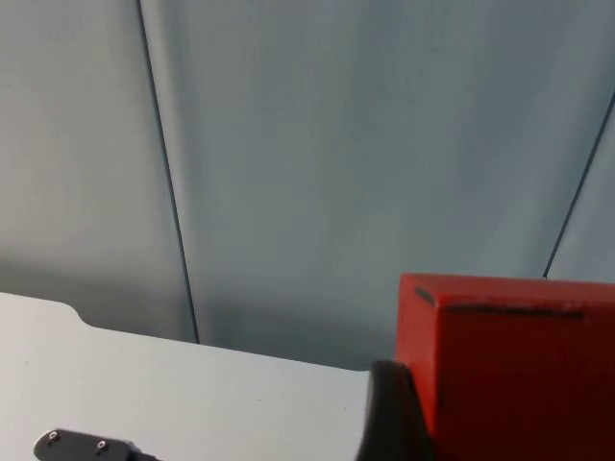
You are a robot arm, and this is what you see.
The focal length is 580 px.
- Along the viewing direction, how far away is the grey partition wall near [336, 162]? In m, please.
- 0.583 m.
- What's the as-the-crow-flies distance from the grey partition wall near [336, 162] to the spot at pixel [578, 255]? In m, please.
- 0.258 m.
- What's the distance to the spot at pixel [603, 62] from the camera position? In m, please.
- 0.467 m.
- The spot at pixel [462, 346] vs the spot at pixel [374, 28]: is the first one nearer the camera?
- Yes.
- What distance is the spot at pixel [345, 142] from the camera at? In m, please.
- 0.566 m.
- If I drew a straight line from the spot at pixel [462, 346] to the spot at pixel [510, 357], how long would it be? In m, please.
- 0.007 m.
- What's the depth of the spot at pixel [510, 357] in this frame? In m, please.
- 0.091 m.
